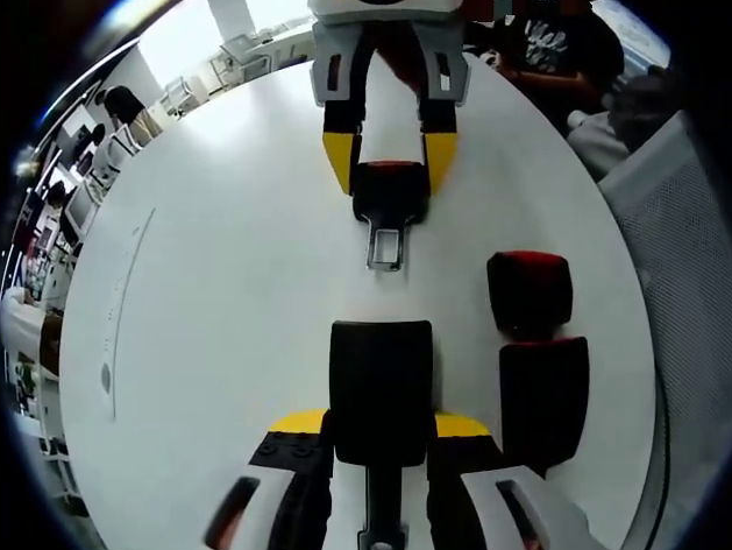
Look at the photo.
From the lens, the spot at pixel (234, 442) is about 12.0 cm away.
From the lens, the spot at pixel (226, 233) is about 19.0 cm away.
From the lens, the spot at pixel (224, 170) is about 23.3 cm away.
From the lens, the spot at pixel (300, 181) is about 20.0 cm away.
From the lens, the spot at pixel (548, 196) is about 16.6 cm away.
